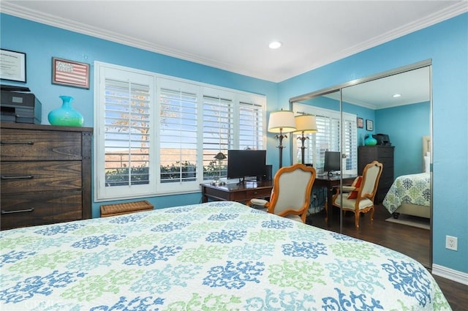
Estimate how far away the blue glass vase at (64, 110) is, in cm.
202.0
